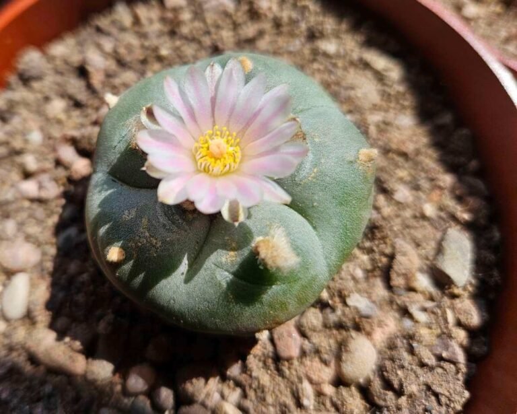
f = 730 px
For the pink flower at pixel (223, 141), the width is 2 cm.
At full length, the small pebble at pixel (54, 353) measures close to 1 cm.
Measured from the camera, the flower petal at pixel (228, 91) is 11 cm away.
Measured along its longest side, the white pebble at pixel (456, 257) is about 1 cm.
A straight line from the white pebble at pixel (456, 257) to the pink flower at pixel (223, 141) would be 6 cm long.
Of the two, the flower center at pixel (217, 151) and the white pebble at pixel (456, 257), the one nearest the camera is the flower center.
